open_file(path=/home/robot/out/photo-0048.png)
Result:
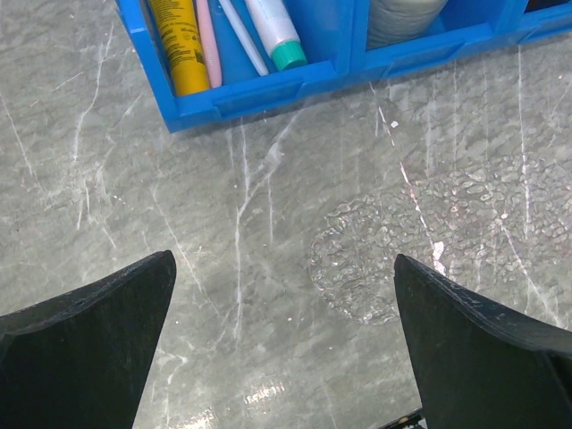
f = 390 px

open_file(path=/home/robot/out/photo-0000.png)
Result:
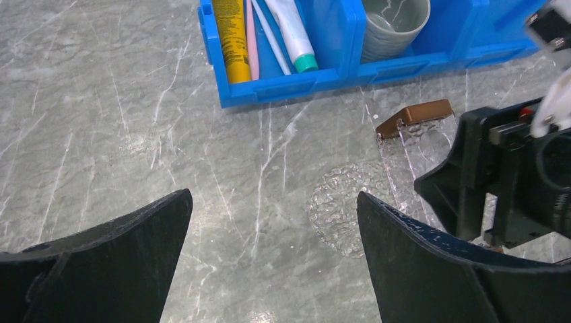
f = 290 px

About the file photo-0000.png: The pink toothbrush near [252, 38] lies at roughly 15.2 inches from the camera.
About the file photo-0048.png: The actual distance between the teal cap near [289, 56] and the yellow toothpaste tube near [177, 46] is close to 3.7 inches.
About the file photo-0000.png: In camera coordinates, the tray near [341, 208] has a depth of 14.5 inches.
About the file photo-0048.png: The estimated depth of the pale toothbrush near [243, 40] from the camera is 13.7 inches.
